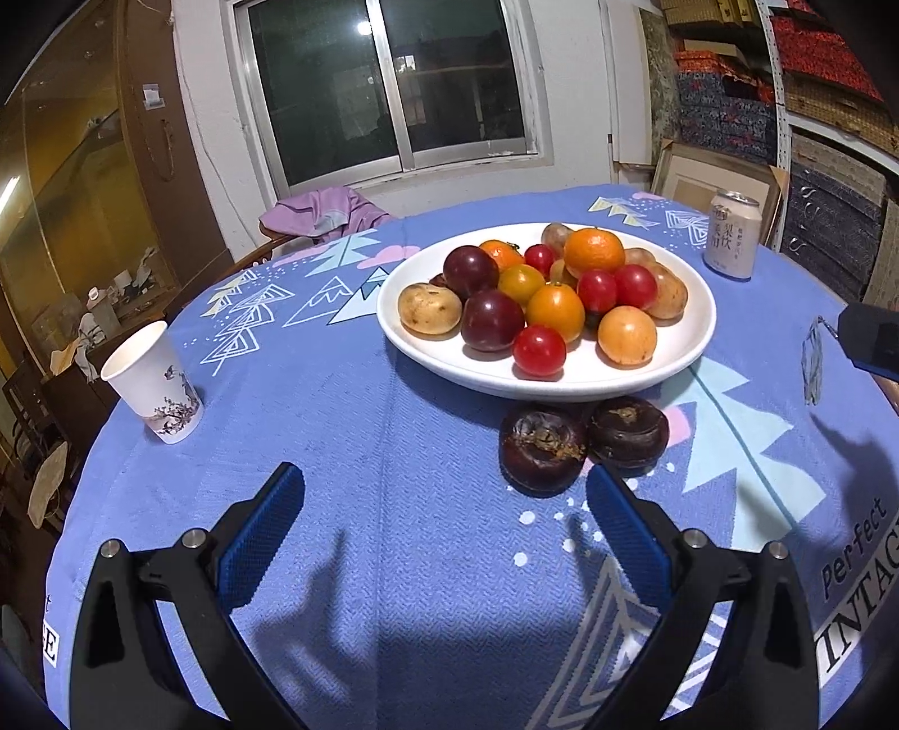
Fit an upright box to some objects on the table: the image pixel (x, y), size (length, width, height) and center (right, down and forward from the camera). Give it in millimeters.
dark brown fruit: [543, 450], [40, 38, 22], [44, 43, 154] mm

